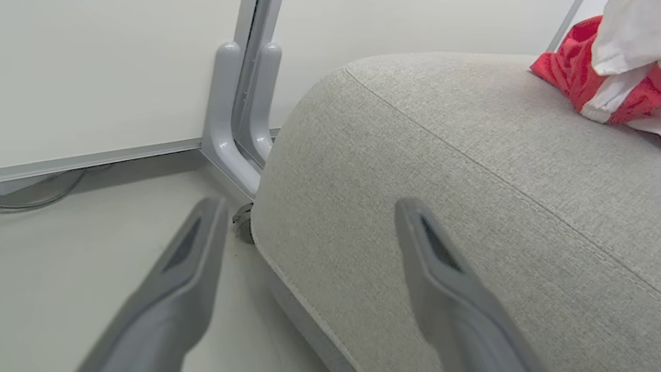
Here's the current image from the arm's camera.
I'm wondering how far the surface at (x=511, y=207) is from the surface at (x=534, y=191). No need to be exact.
0.02 m.
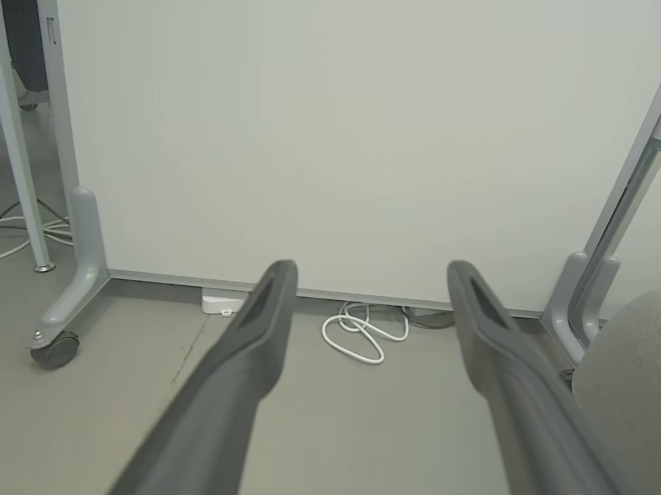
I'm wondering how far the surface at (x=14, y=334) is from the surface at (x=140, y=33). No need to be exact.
0.57 m.
